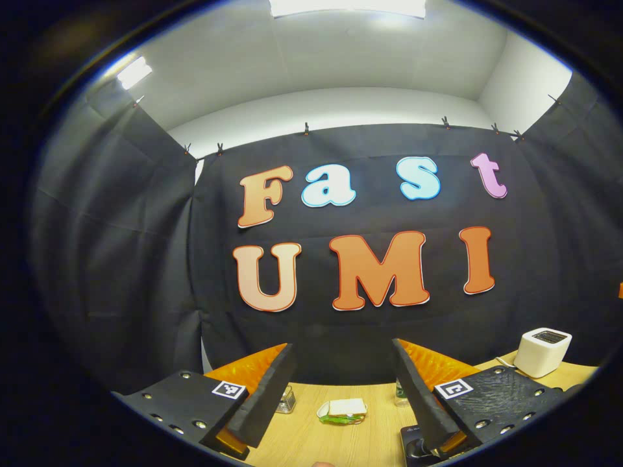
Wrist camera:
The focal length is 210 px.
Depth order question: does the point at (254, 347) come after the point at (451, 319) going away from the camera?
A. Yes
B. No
A

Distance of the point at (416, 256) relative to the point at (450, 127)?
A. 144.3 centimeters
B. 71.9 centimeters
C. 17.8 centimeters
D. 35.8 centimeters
B

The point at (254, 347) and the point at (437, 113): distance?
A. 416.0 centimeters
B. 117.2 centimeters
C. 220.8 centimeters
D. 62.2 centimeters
C

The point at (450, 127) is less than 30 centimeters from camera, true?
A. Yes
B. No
B

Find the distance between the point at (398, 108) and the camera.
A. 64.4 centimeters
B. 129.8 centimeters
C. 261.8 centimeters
B

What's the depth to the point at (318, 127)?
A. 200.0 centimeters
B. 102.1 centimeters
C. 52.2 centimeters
B

